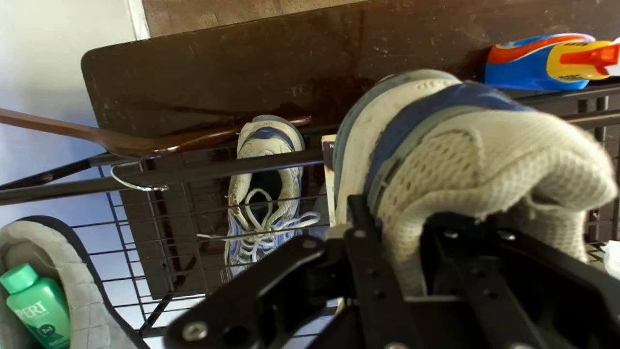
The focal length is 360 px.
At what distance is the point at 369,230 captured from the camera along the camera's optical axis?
0.130m

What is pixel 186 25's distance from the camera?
1303 mm

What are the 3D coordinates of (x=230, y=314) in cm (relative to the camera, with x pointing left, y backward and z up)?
(2.1, -9.0, -3.5)

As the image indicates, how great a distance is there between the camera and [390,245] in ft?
0.402

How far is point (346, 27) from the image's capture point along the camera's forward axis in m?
0.579

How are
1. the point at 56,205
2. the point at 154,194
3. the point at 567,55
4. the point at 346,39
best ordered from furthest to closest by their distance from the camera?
the point at 56,205, the point at 154,194, the point at 346,39, the point at 567,55

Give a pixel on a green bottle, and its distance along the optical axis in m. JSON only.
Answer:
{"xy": [38, 306], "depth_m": 0.306}

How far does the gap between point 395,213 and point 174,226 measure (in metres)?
0.634

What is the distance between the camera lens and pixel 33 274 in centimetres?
30.7

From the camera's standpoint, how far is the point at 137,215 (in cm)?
65.7

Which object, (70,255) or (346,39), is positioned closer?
(70,255)

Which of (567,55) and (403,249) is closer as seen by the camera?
(403,249)

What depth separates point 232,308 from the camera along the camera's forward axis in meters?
0.092

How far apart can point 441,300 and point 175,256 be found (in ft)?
2.166

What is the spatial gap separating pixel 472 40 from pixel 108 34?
3.425 feet

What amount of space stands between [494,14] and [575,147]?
0.589 meters

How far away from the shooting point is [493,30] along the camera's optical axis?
1.919 feet

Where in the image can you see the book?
[329, 170]

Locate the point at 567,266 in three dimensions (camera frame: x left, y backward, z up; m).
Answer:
(-0.076, -0.106, -0.027)
